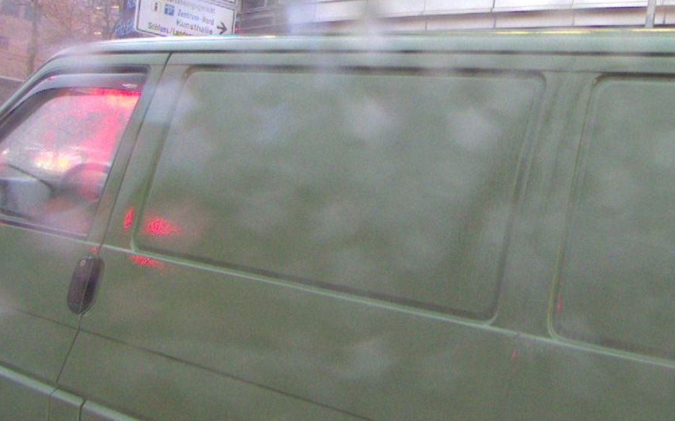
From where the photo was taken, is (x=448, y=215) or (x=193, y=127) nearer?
(x=448, y=215)

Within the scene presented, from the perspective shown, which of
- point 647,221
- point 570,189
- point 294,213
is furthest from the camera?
point 294,213

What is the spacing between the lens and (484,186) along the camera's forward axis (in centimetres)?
142

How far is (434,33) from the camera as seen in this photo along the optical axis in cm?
179

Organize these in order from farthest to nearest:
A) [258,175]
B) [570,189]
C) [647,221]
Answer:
[258,175]
[570,189]
[647,221]

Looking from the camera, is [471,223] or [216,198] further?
[216,198]

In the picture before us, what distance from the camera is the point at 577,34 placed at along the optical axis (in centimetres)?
158

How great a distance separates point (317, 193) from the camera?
6.13ft

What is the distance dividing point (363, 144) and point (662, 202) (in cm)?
67

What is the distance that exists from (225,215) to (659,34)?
3.75 ft

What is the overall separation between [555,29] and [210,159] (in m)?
0.97

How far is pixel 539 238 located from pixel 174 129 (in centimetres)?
112

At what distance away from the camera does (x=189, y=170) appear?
2.10m

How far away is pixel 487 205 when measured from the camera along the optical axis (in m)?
1.59

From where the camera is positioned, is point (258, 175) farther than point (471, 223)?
Yes

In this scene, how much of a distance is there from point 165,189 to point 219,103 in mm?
270

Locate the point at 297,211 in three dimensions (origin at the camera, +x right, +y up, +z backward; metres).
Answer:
(-0.08, 0.00, -1.72)

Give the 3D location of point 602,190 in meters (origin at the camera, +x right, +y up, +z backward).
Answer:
(0.47, 0.03, -1.29)

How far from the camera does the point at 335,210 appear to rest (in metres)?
1.62

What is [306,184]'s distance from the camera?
172cm

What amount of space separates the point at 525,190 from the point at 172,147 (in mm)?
1131

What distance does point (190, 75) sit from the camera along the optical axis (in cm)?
223

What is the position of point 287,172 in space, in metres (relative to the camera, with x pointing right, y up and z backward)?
(-0.11, 0.08, -1.80)
